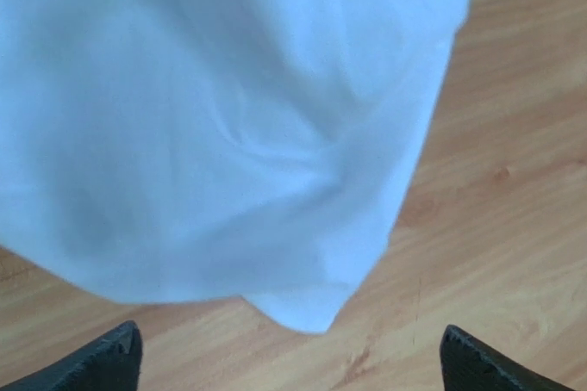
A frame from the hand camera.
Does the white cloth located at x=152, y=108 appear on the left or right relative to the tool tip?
left
